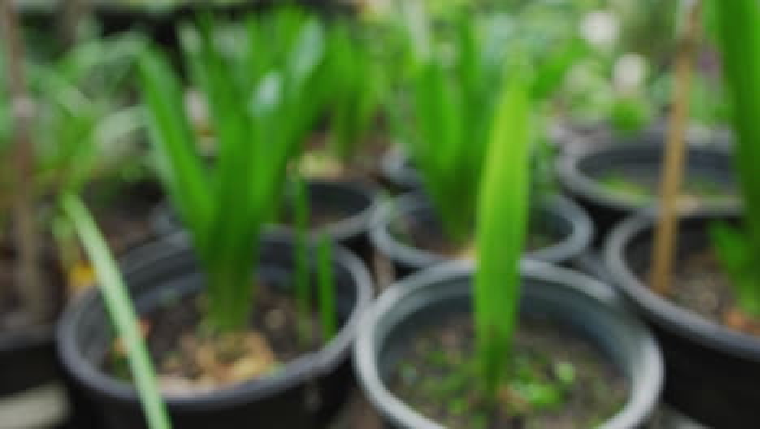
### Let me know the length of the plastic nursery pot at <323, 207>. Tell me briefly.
Estimated 24.2 cm.

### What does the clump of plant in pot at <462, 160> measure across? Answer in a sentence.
I'd put it at 15.9 cm.

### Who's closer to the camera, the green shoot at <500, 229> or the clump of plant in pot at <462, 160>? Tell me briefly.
Looks like the green shoot.

